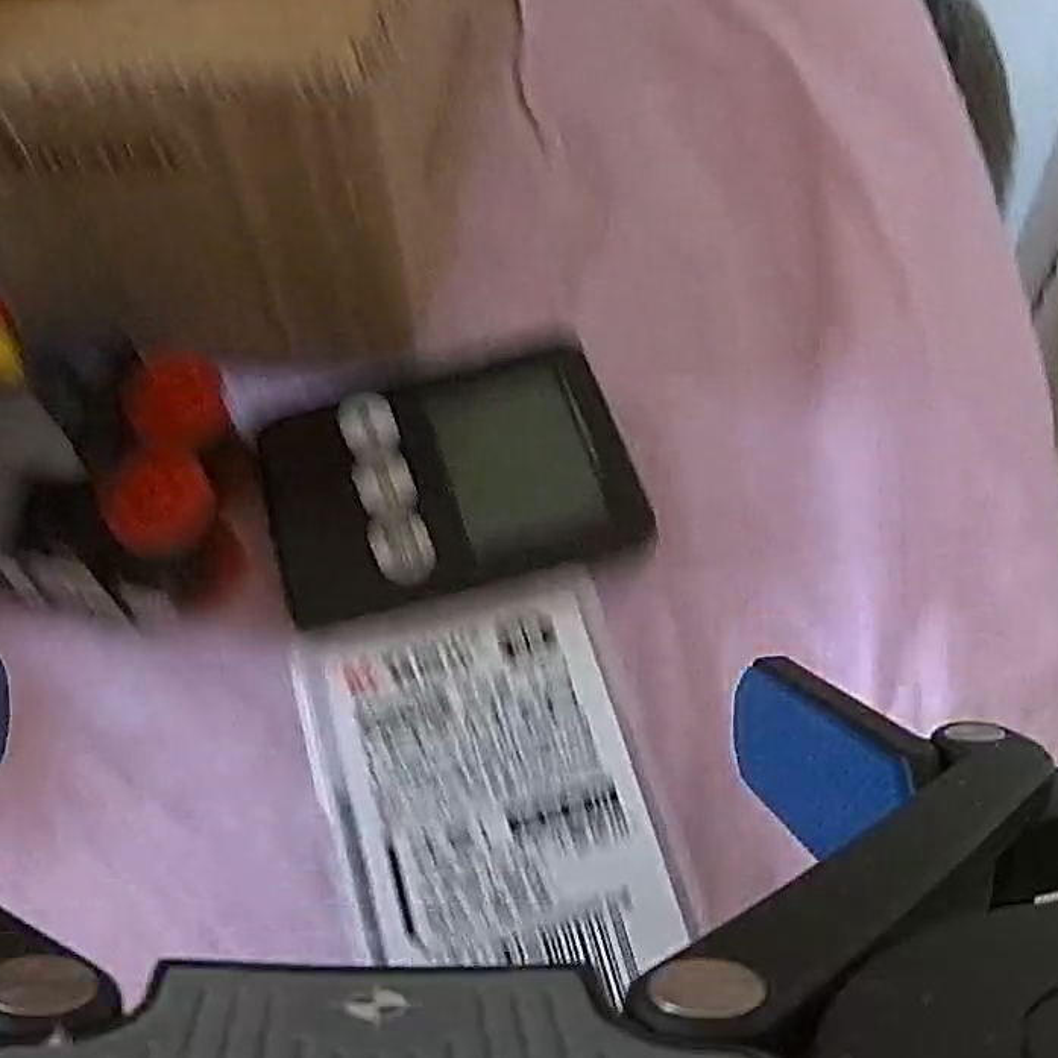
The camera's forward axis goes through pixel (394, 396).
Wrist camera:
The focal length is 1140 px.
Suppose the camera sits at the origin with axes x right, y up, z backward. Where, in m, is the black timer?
0.009, -0.017, -0.212
